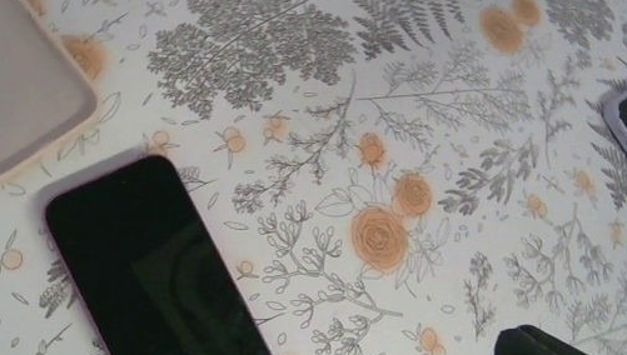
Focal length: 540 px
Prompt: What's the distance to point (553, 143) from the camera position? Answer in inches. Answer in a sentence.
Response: From the lens, point (553, 143) is about 17.2 inches away.

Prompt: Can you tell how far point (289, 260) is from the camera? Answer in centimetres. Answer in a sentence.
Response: Point (289, 260) is at a depth of 30.6 centimetres.

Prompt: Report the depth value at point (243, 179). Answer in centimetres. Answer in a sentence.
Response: Seen from the camera, point (243, 179) lies at a depth of 30.5 centimetres.

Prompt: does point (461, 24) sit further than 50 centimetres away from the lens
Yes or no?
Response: No.

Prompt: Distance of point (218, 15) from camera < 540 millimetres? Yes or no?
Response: Yes.

